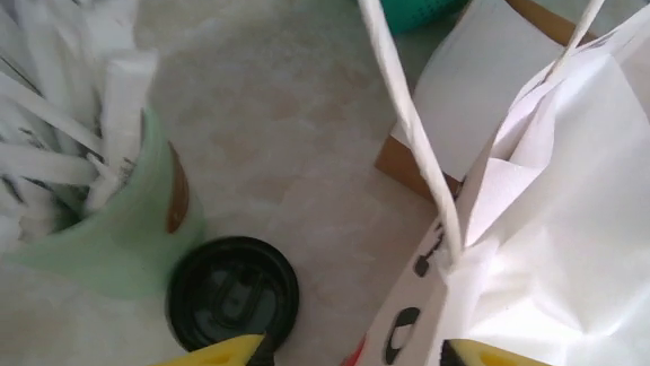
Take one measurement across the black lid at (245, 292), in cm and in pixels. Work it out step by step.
True size ≈ 8.8 cm
Edges: (167, 295), (297, 291)
Size in pixels = √((297 - 167)² + (295 - 291)²) = 130 px
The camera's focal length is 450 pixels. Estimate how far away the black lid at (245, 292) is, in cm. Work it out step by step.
Depth = focal length · true size / size in pixels = 450 · 8.8 / 130 = 30.5 cm
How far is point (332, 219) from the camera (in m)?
0.374
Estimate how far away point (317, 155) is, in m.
0.393
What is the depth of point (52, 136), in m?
0.175
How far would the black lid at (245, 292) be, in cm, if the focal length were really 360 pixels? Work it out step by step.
Depth = focal length · true size / size in pixels = 360 · 8.8 / 130 = 24.4 cm
